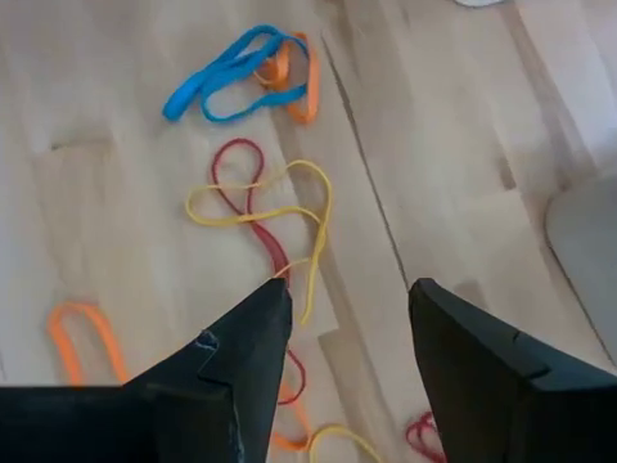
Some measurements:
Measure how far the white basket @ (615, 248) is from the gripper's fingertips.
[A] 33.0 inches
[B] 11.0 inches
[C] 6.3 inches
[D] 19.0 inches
C

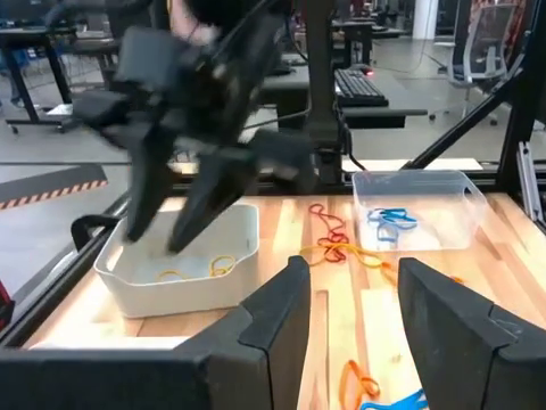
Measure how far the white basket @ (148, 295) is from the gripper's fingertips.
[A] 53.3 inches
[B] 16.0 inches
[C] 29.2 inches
B

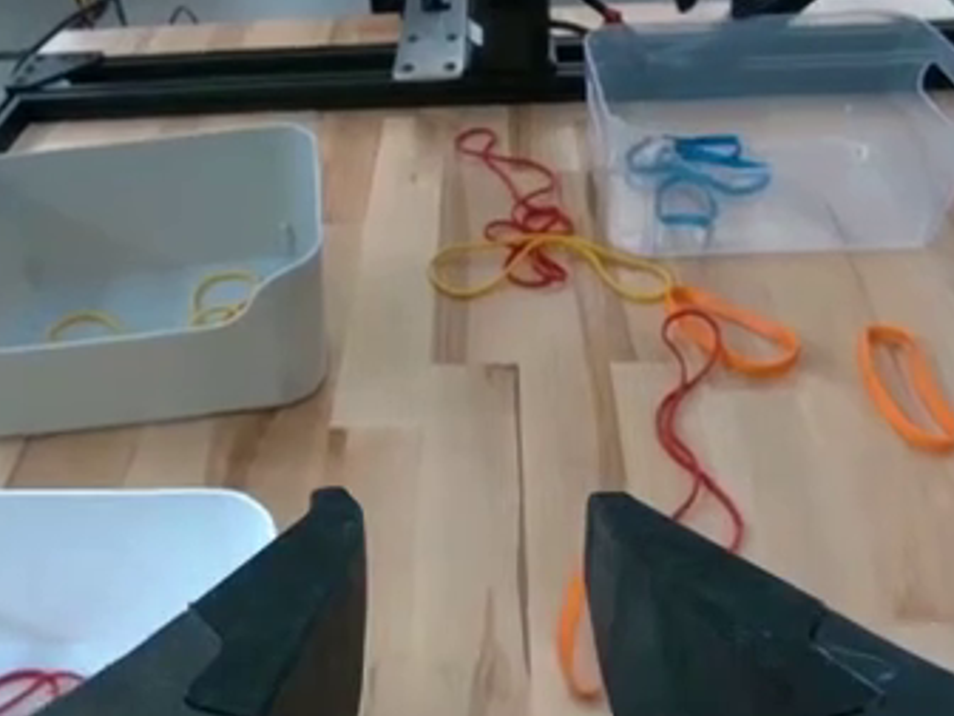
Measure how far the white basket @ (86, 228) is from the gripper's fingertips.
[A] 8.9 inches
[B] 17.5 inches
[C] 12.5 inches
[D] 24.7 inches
B

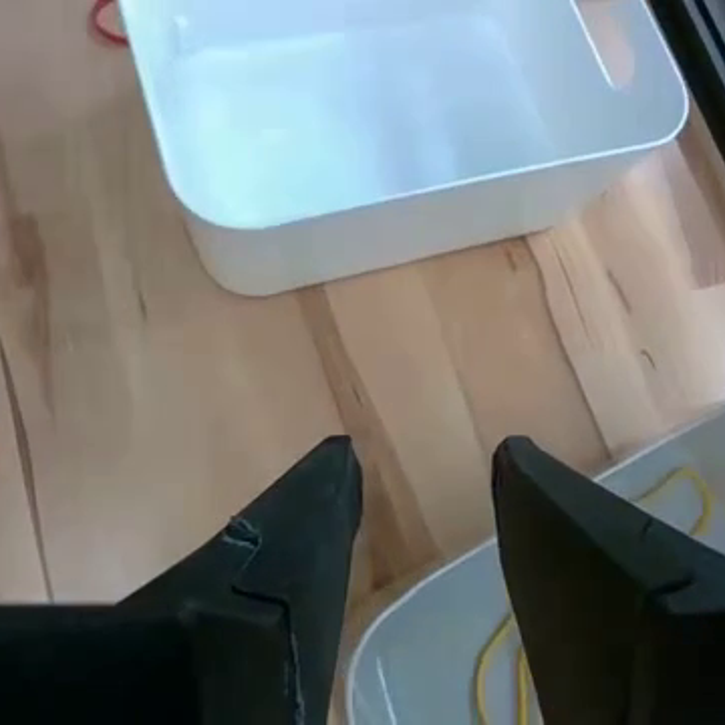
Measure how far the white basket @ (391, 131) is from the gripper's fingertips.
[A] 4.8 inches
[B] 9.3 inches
B

